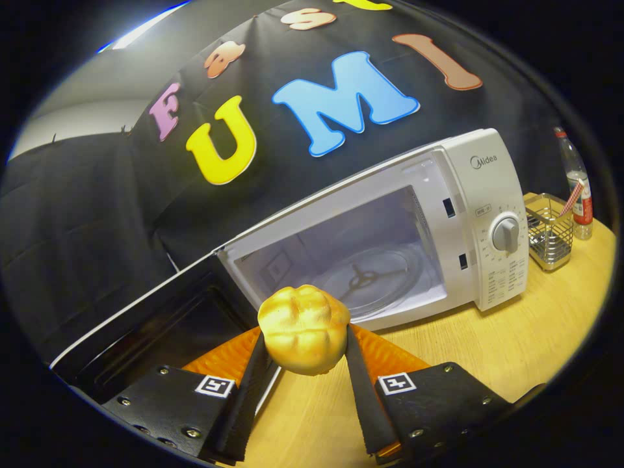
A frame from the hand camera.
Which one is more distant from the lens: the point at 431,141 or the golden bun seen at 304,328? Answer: point at 431,141
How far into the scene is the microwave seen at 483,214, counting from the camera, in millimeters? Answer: 159
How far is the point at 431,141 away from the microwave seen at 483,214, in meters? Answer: 0.362
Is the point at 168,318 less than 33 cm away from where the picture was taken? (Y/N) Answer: Y
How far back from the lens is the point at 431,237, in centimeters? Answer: 21.3
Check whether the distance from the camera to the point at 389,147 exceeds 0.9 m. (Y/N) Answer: N
